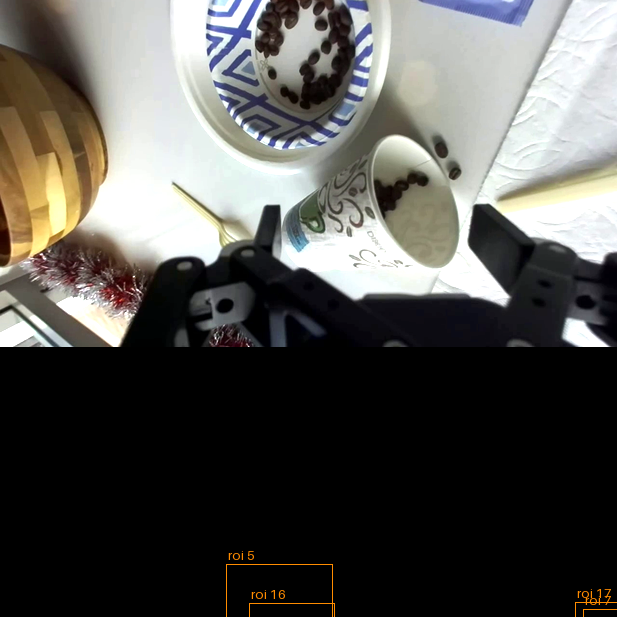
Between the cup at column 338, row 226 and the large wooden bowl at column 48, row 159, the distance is 37 cm.
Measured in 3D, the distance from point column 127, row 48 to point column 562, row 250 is 46 cm.
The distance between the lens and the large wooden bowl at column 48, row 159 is 41 cm.
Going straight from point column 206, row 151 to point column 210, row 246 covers 13 cm.
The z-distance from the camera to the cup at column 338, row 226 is 23 cm.
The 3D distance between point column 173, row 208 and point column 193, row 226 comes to 4 cm.
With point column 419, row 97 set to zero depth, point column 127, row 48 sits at 17 cm.
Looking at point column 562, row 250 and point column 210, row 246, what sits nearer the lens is point column 562, row 250.
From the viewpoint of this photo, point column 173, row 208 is 47 cm away.
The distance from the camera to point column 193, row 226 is 46 cm.
